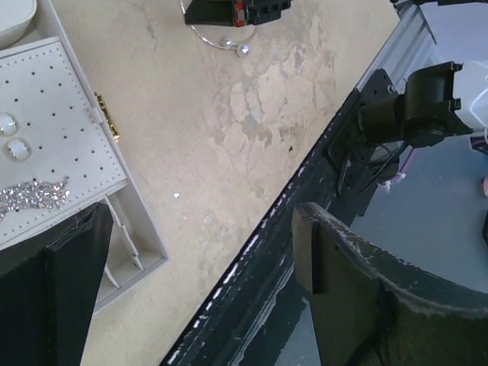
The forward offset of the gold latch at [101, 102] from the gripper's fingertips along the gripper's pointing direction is 0.139 m.
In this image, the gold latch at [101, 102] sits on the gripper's left.
